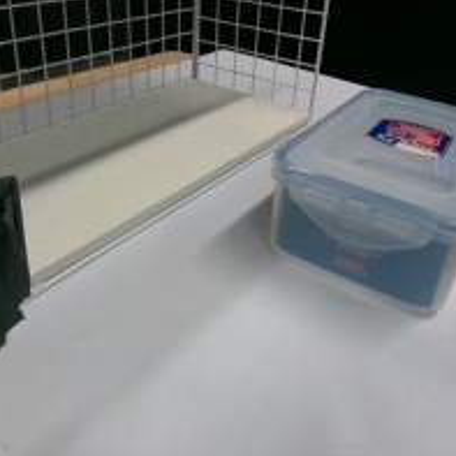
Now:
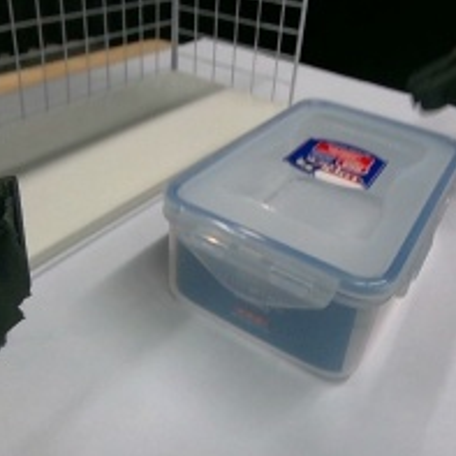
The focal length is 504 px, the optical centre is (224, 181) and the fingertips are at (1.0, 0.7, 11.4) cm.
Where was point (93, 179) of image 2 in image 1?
[122, 182]
